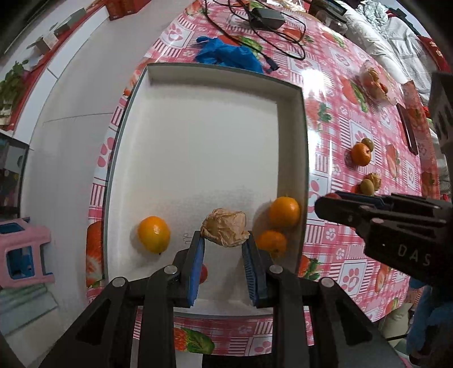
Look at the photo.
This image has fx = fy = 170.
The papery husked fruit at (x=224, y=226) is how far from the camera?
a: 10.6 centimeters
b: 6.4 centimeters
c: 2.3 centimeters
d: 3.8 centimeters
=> a
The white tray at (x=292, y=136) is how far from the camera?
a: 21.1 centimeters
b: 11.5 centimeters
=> a
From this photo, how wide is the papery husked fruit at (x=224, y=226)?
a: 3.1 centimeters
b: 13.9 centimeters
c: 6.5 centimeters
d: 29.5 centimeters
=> a
